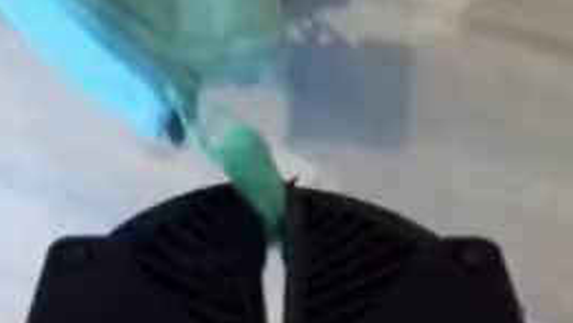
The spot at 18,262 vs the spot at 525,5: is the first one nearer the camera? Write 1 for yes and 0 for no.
0
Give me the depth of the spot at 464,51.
I'd say 229 mm.
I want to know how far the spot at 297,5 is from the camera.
I'd say 236 mm.
